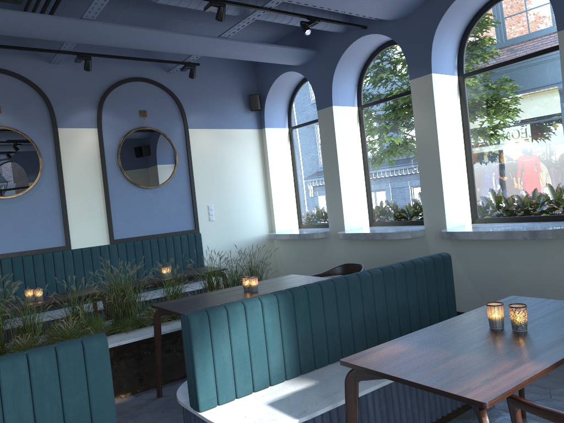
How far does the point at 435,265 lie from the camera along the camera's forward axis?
11.9ft

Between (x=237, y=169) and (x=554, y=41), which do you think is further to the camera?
(x=237, y=169)

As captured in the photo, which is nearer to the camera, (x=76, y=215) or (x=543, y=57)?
(x=543, y=57)

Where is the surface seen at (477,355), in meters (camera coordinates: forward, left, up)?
(2.02, -0.81, -0.59)

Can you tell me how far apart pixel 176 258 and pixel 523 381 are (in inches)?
223

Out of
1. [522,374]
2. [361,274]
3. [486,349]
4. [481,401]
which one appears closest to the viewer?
[481,401]

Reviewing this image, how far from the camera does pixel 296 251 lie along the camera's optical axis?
24.5ft

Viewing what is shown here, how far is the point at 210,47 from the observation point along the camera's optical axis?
5847 mm

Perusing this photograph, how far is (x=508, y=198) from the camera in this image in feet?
17.1

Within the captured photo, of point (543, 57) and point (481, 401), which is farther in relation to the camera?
point (543, 57)

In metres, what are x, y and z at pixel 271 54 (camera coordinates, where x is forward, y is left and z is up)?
(6.36, 0.14, 2.05)

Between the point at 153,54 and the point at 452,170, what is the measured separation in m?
4.36

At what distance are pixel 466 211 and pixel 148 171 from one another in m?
4.16

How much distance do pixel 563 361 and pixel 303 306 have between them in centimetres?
138

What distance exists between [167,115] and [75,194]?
170 cm

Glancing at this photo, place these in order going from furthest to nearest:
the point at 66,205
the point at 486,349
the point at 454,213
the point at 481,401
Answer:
1. the point at 66,205
2. the point at 454,213
3. the point at 486,349
4. the point at 481,401

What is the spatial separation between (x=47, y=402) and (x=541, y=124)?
484cm

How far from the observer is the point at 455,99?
5.48m

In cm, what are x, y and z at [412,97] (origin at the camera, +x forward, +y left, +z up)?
(547, -147, 128)

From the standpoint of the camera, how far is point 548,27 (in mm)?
4724

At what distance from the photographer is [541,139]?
4.87 metres

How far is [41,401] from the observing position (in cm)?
204

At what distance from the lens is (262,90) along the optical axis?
7782 mm
